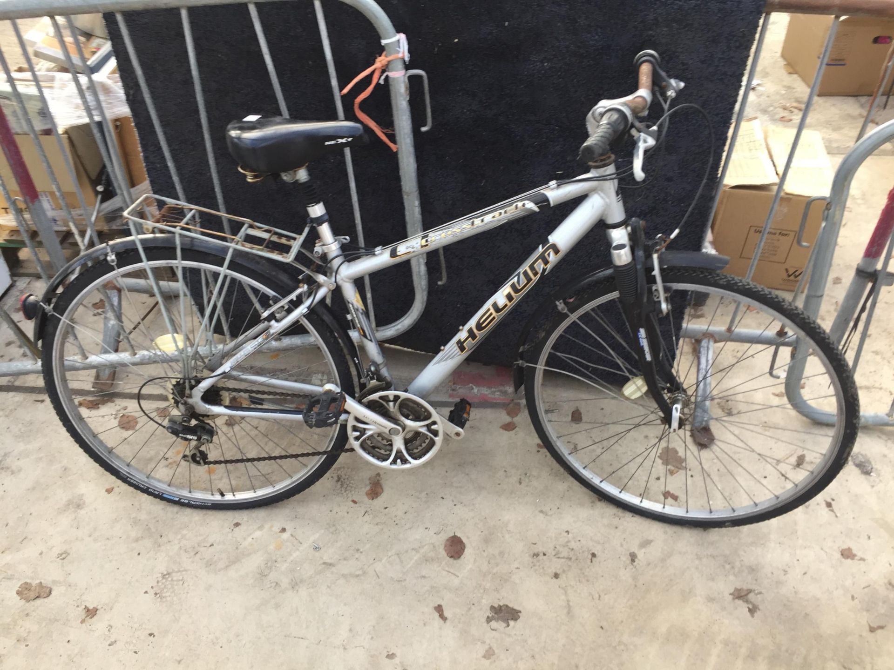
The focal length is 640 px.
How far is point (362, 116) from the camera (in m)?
1.870
